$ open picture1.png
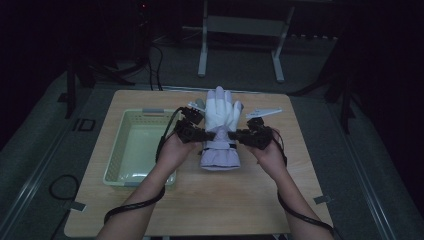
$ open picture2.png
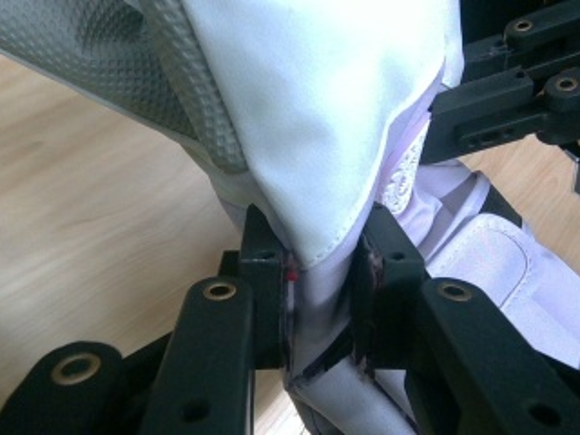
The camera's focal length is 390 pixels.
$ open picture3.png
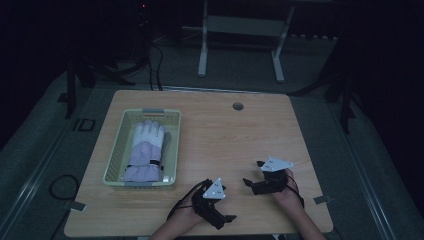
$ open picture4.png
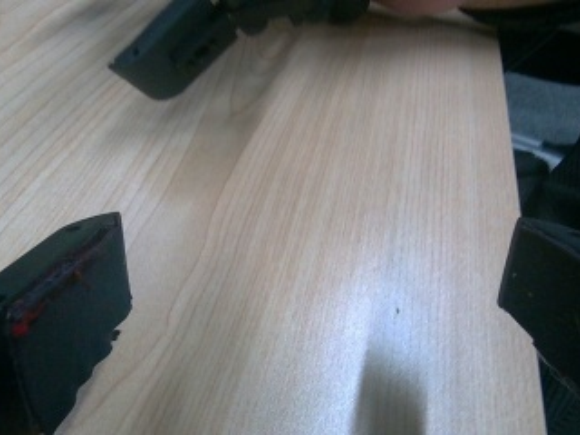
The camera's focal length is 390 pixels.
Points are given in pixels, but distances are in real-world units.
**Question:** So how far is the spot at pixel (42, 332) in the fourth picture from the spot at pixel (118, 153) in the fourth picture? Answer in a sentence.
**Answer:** They're about 10.4 centimeters apart.

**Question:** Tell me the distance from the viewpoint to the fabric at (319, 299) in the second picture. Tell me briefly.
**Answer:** 8.9 centimeters.

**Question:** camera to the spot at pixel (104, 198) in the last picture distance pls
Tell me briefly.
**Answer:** 13.7 centimeters.

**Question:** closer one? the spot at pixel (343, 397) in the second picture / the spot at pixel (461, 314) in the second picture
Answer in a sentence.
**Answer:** The closer one is the spot at pixel (461, 314) in the second picture.

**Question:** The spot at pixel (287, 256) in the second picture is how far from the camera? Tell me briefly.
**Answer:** About 8.4 centimeters.

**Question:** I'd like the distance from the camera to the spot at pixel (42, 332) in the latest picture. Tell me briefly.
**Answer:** 6.0 centimeters or so.

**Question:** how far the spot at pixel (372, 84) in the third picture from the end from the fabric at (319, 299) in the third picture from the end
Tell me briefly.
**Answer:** Around 4.7 centimeters.

